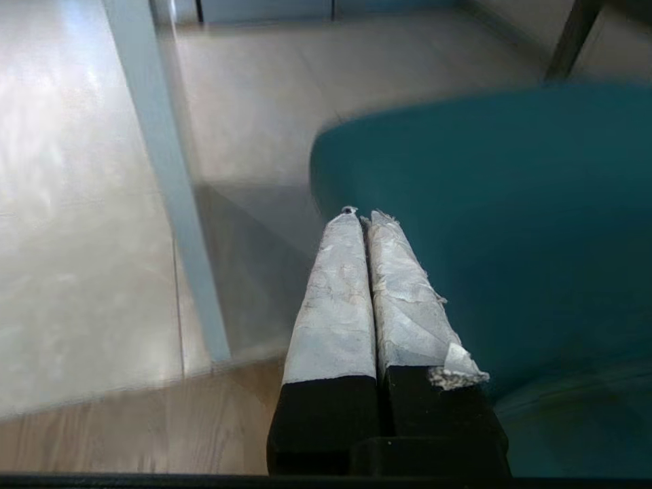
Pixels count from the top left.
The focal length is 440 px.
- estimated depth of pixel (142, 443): 32.0 inches
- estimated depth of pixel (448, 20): 93.0 inches
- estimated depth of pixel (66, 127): 60.2 inches
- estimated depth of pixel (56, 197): 50.1 inches
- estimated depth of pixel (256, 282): 43.2 inches
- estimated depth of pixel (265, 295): 42.1 inches
